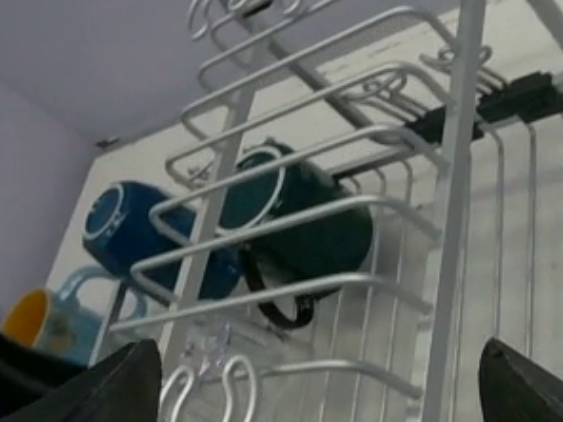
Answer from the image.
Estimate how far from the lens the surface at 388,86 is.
Approx. 47.6 cm.
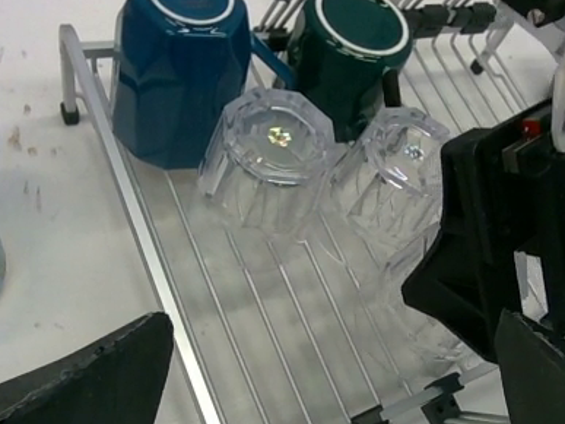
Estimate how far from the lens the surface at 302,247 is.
Approx. 44.6 cm.
